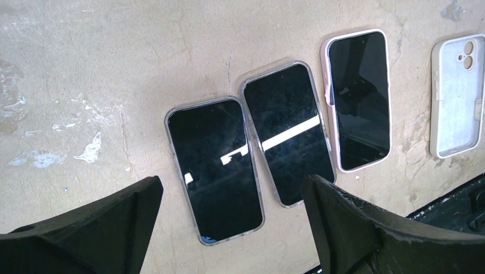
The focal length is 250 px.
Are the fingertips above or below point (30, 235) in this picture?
above

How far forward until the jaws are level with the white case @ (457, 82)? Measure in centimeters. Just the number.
18.5

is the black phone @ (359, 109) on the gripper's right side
yes

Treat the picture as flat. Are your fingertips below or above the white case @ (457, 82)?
below

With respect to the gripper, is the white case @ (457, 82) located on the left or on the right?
right

